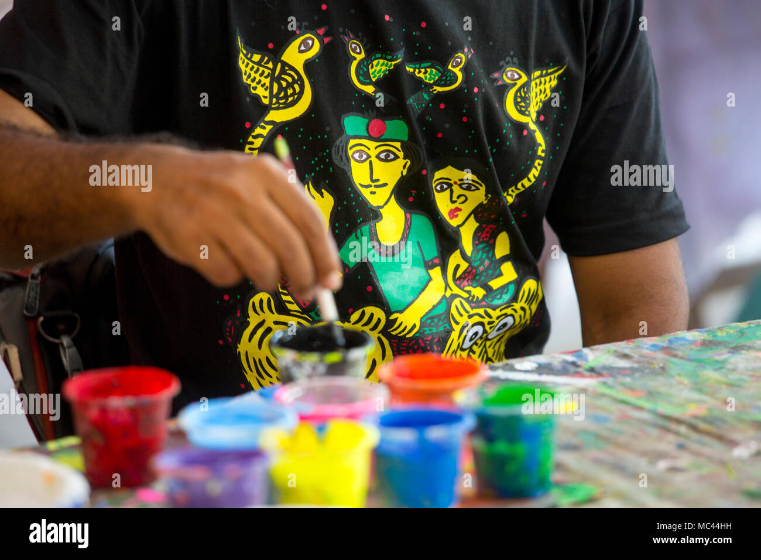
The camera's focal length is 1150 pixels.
What distance is there between the yellow paint pot @ [322, 463] and the paintbrush @ [321, 292] (centimetres)? Round it. 14 cm.
What is the distance between the blue paint pot @ [233, 422] and the green paint pot @ [510, 440], measured point to point (centimetres)? Round it. 16 cm.
Can you estimate how far the plastic paint container @ [121, 420] is from the purple paint pot @ [213, 478] (centimetres)? Round it. 7 cm.
Please report the distance between the lens and the paintbrush. [centimetres] Round it. 72 cm.
What's the length of the vector from point [48, 219] to point [226, 177] (centimetres)? Round it. 19 cm.
